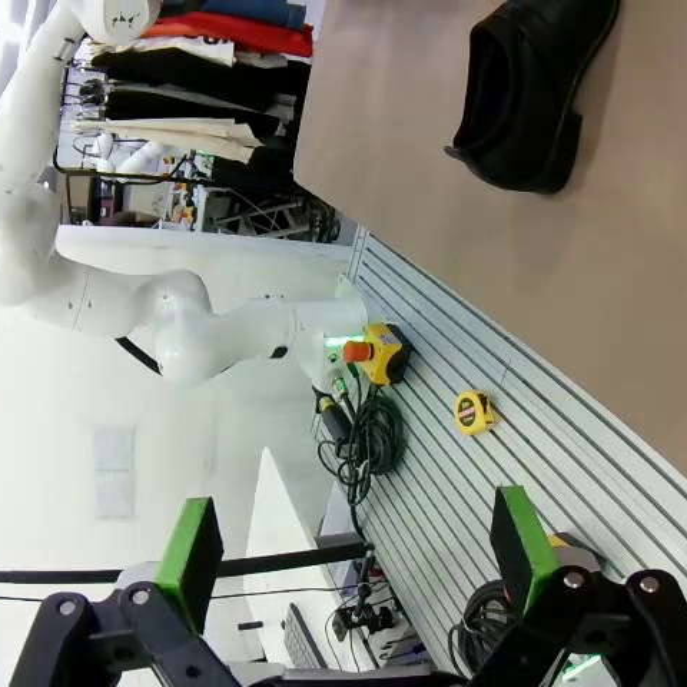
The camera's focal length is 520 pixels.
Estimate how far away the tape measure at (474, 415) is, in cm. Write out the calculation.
Real size ≈ 5.9 cm
Opposite edges: (466, 391), (480, 432)
Apparent size = sqrt((480 - 466)^2 + (432 - 391)^2) = 43 px
Depth = focal length * real size / apparent size = 520 * 5.9 / 43 = 71.3 cm
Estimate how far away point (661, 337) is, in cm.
31.1
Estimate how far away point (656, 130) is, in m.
0.30
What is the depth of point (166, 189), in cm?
359.2
